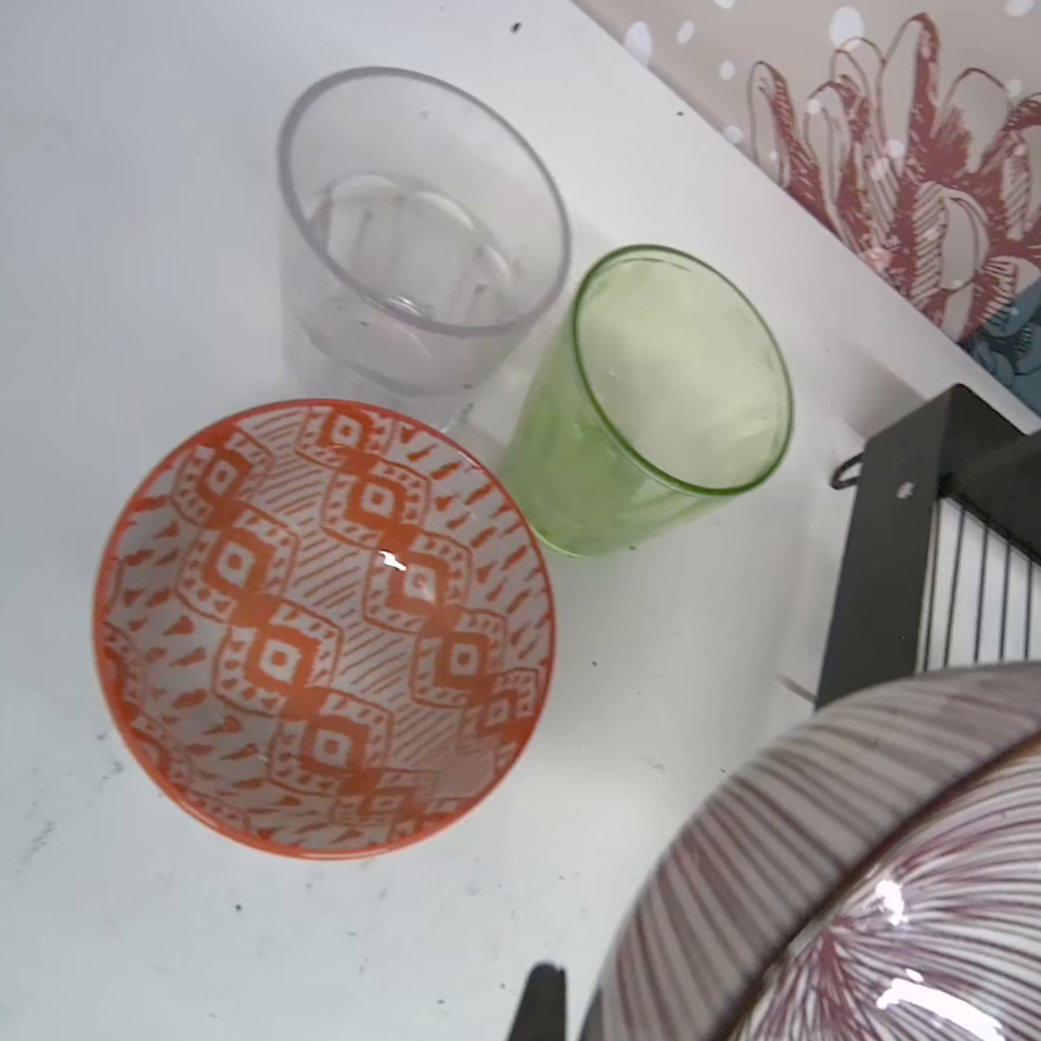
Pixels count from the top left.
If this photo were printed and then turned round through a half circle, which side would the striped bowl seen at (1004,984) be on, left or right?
left
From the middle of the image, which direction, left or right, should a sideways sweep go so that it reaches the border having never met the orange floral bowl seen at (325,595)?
right
